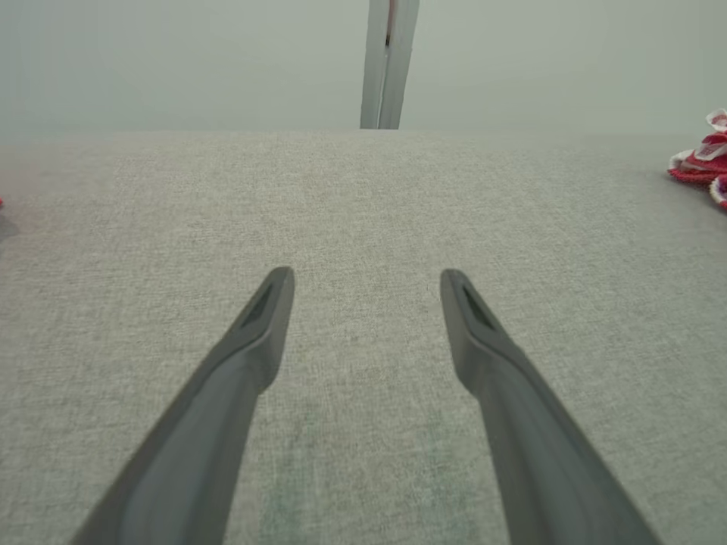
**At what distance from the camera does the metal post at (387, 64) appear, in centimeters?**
Roughly 60.5 cm.

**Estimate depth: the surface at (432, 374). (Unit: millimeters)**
Roughly 158 mm.

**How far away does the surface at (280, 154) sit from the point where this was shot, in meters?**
Roughly 0.294 m.

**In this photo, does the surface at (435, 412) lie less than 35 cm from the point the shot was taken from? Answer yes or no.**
Yes.

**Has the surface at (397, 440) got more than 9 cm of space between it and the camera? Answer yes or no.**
Yes.

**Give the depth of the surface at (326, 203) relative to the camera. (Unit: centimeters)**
Roughly 24.1 cm.

